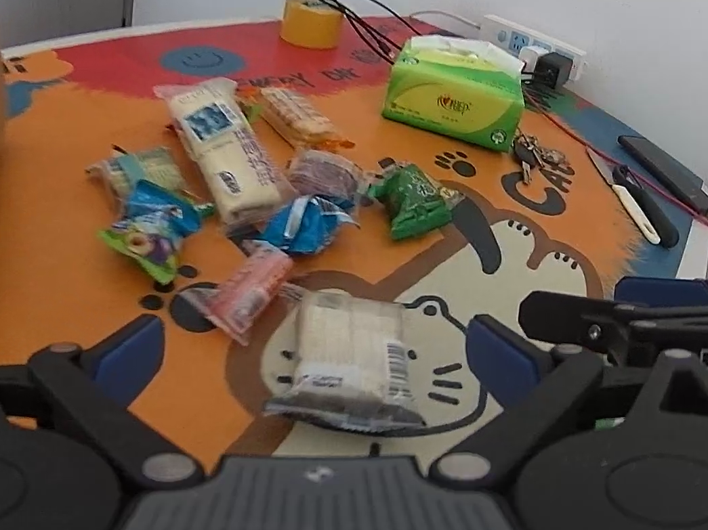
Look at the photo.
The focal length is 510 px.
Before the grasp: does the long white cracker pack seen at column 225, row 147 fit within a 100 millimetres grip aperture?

Yes

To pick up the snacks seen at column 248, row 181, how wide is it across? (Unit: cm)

4.4

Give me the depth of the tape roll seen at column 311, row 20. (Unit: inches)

24.2

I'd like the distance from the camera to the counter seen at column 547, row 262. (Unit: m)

0.353

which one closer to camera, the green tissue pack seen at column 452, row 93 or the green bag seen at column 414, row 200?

green bag

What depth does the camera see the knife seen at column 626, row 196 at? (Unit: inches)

18.4

